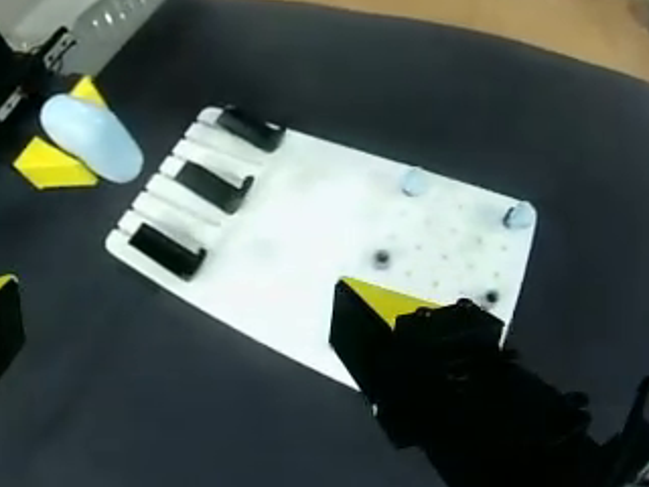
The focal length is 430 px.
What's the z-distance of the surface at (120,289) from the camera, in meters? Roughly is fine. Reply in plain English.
The depth of the surface at (120,289) is 0.30m.
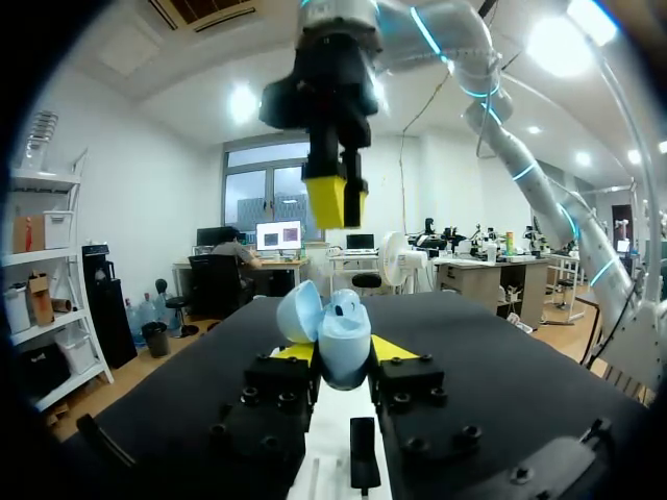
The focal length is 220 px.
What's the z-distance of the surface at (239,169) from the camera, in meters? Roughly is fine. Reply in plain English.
The depth of the surface at (239,169) is 2.96m.
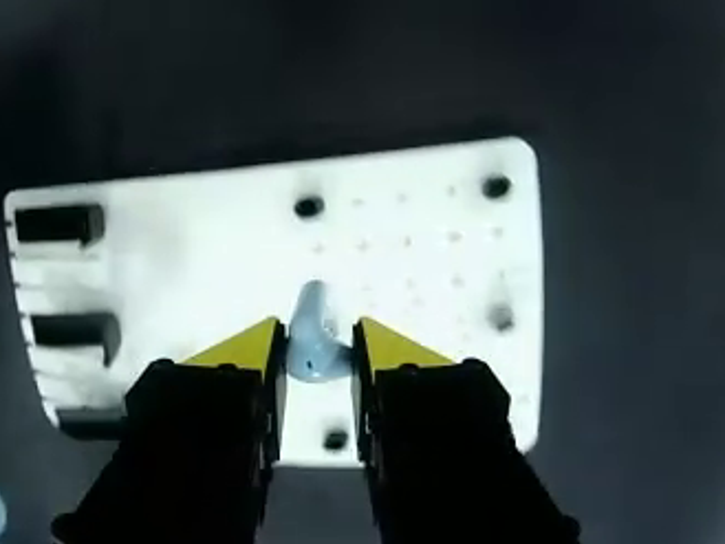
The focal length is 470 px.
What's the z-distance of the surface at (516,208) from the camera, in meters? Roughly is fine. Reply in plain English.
The depth of the surface at (516,208) is 0.20m.
